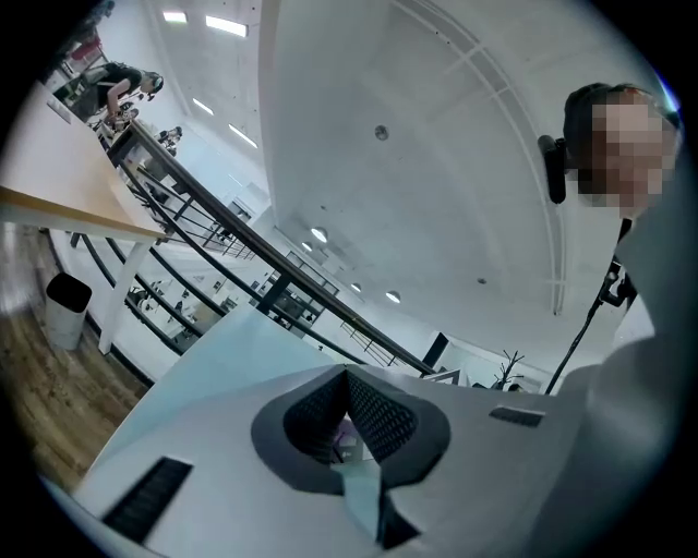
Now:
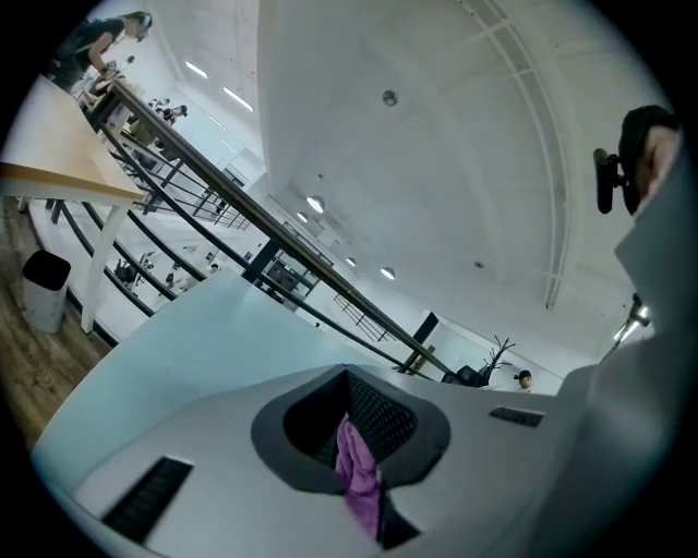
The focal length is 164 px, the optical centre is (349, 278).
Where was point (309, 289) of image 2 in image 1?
[315, 316]
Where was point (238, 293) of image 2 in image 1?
[254, 325]
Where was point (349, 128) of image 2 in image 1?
[346, 161]
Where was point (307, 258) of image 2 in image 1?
[311, 288]
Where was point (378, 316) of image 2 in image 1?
[384, 341]
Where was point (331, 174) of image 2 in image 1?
[332, 205]
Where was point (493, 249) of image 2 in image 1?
[494, 263]
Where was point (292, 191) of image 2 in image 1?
[297, 222]
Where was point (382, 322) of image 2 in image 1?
[388, 346]
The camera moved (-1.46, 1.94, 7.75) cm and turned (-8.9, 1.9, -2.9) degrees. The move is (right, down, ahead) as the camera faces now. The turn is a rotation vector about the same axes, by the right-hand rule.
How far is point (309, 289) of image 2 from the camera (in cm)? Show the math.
Same point in image 1: (315, 316)
Lens distortion: small
Without the rotation = (315, 316) rotated by (8.9, -1.9, 2.9) degrees = (309, 288)
Shift in y = 288 − 289 = -1 px, too small to triangulate
Estimated depth ≈ 790.1 cm
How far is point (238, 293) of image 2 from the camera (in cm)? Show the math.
Same point in image 1: (254, 325)
Lens distortion: too large to triangulate
Estimated depth ≈ 45.9 cm
